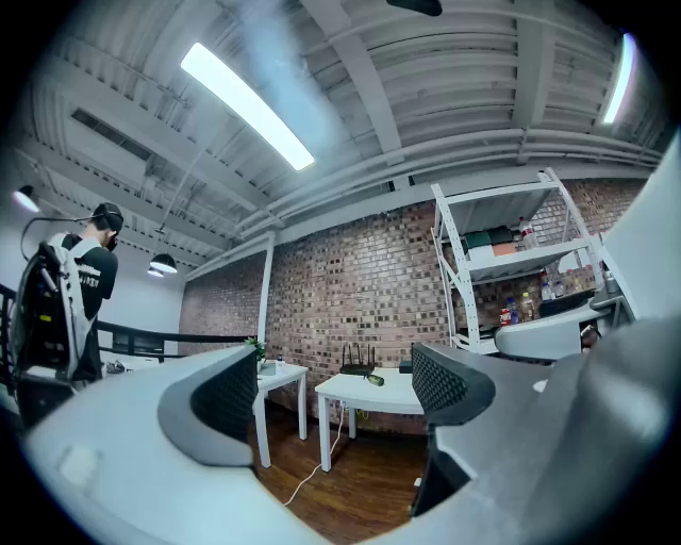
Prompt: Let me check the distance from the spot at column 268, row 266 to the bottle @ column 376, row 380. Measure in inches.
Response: 74.7 in

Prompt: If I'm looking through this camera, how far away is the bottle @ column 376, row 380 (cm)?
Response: 91.4 cm

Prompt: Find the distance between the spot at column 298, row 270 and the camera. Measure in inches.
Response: 81.0 in

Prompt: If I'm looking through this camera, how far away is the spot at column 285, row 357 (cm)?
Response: 177.8 cm

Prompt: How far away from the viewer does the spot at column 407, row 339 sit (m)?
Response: 1.274 m

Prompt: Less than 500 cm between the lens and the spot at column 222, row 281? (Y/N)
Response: Y

